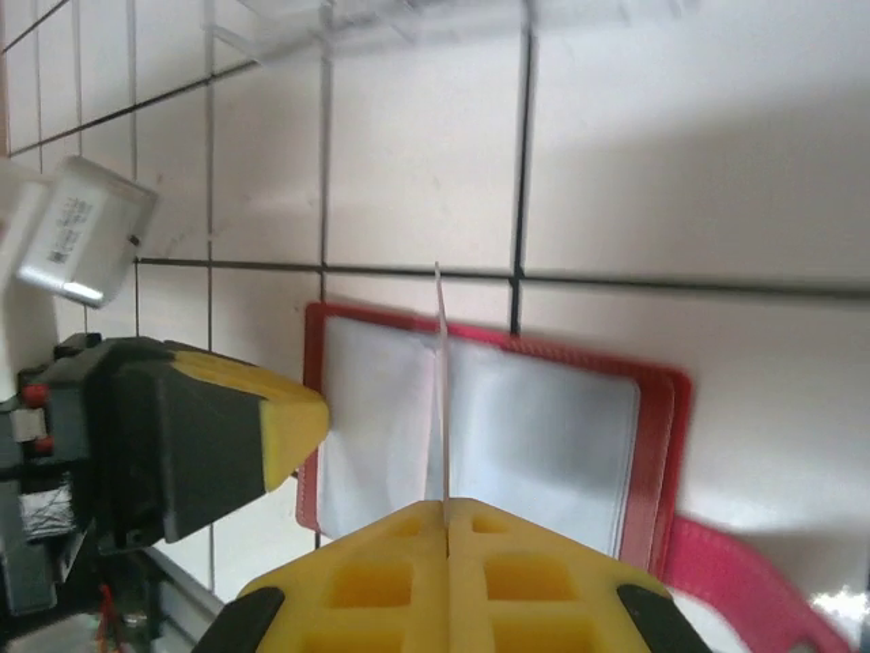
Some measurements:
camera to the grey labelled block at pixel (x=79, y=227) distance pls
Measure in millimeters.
160 mm
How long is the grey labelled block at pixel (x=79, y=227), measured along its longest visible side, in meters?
0.040 m
